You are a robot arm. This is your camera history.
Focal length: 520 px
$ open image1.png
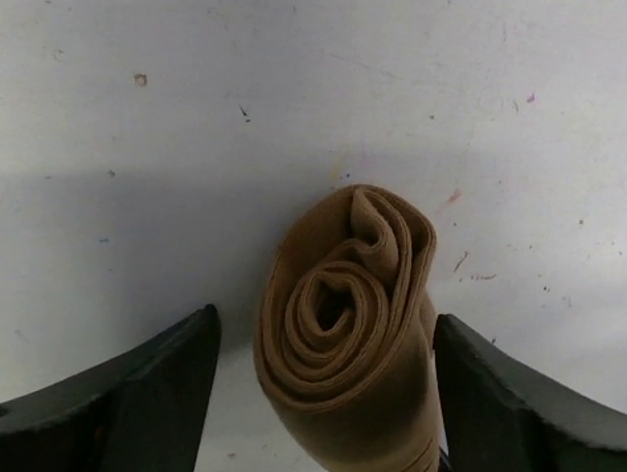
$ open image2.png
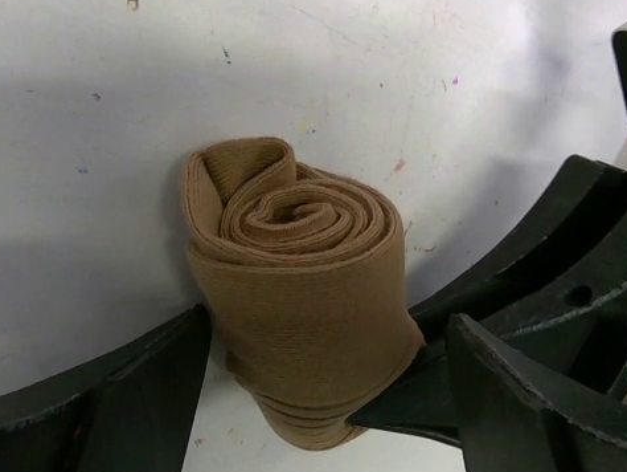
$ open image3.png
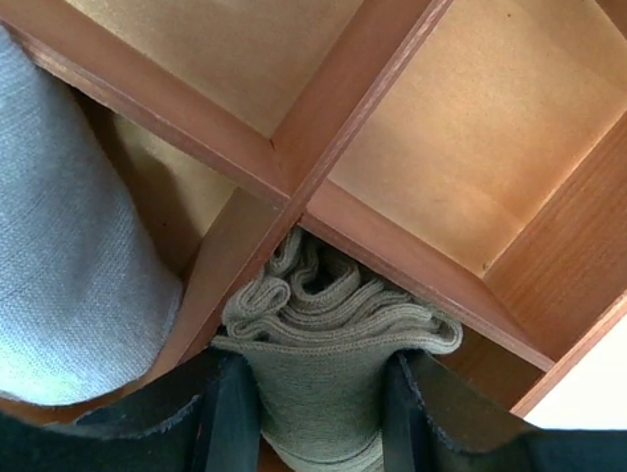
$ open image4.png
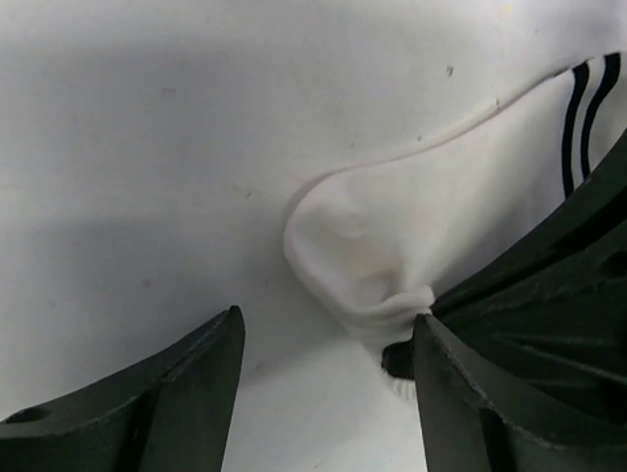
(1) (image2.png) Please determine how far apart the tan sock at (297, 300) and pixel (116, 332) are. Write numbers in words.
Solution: fifty-one millimetres
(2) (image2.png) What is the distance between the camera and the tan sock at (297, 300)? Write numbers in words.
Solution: one hundred twenty-six millimetres
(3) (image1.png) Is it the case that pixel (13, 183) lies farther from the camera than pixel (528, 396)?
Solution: yes
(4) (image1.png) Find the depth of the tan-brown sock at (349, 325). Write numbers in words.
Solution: one hundred twenty-eight millimetres
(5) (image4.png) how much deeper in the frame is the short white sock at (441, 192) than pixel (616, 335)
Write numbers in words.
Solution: twenty-nine millimetres
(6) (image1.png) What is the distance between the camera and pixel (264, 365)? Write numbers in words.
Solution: one hundred thirty-three millimetres
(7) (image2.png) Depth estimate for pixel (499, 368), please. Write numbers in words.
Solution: ninety-eight millimetres
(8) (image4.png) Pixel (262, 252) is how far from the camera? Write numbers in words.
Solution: one hundred fifty-one millimetres
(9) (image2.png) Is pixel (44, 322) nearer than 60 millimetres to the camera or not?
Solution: no
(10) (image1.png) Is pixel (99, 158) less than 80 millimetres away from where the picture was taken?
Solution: no
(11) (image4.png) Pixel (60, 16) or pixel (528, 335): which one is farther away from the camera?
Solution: pixel (528, 335)
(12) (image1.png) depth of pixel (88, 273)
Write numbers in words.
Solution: one hundred thirty-four millimetres
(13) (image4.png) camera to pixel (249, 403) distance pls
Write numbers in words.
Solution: one hundred sixty-five millimetres
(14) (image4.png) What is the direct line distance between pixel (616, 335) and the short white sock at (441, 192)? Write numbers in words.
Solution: seventy-one millimetres
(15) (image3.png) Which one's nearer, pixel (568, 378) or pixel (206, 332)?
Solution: pixel (206, 332)
